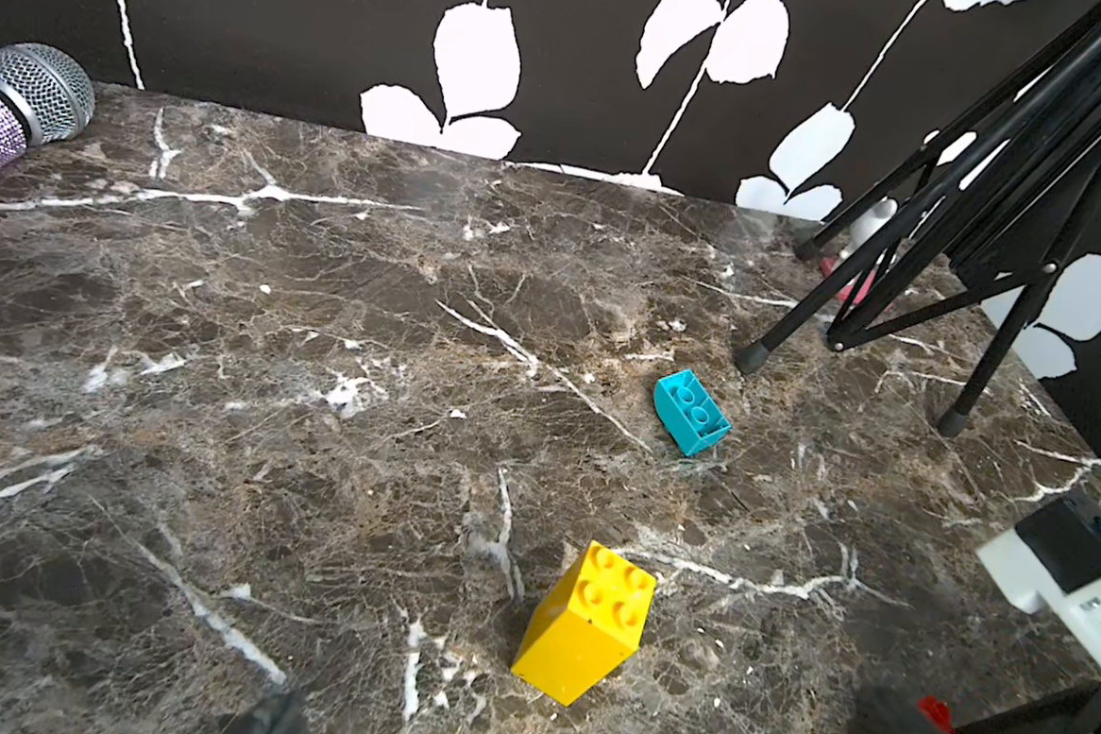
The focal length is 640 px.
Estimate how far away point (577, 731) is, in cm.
29.5
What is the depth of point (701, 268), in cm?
57.2
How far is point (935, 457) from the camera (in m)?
0.531
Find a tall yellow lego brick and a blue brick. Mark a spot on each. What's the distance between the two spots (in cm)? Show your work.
Tall yellow lego brick: pixel (581, 639), depth ~ 25.6 cm
Blue brick: pixel (688, 410), depth ~ 42.6 cm
Gap across the image ~ 10.5 cm
Depth gap = 42.6 - 25.6 = 17.0 cm
Straight-line distance = sqrt(gap across the image**2 + depth gap**2) = sqrt(10.5**2 + 17.0**2) = 20.0 cm
